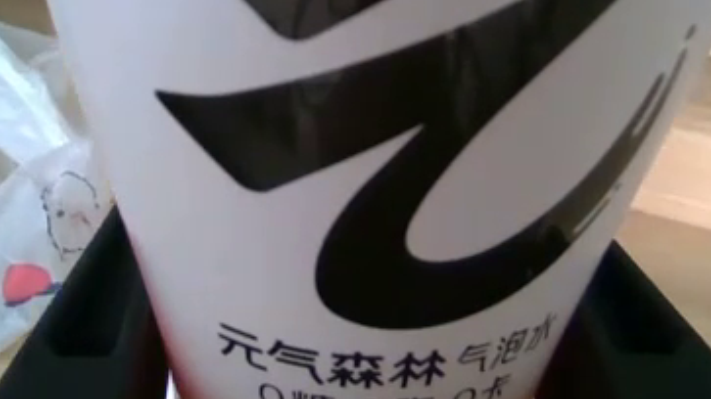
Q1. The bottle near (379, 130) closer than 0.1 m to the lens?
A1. Yes

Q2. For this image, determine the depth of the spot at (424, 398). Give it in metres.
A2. 0.078 m

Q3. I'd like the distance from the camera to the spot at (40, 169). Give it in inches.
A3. 15.2 in

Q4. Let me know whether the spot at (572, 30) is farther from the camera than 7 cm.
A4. No

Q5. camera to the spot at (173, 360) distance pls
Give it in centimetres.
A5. 8.7 cm

